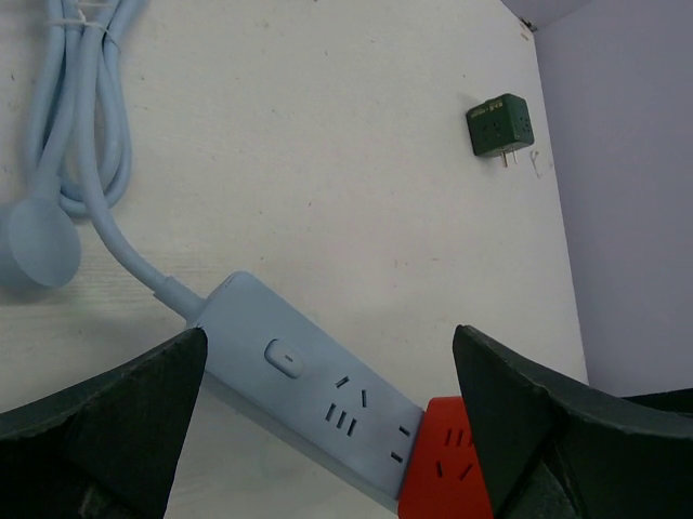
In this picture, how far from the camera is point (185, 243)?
Point (185, 243) has a depth from the camera of 23.9 cm.
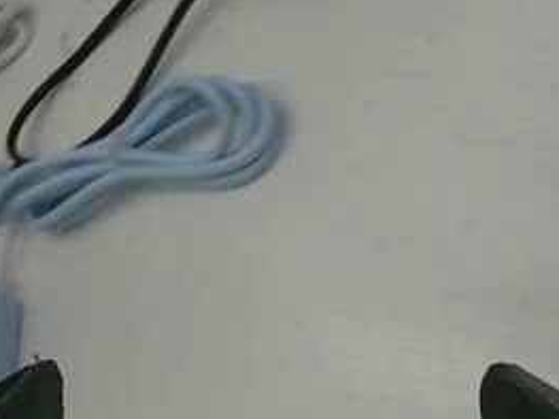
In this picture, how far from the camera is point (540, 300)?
Point (540, 300) has a depth from the camera of 30.0 cm.
